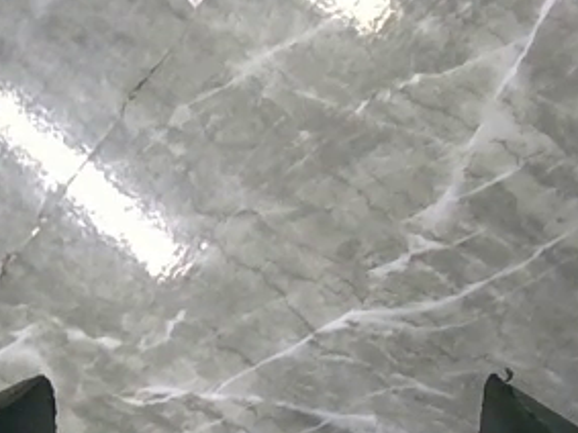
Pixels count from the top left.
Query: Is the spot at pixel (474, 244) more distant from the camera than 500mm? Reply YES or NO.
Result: NO.
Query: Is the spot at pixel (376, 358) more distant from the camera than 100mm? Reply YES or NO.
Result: YES.
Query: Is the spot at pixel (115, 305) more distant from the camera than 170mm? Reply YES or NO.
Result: YES.
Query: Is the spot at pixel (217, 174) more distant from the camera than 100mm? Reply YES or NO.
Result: YES.
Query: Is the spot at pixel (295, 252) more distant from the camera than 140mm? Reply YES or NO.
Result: YES.
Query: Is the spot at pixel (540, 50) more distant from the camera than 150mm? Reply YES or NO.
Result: YES.
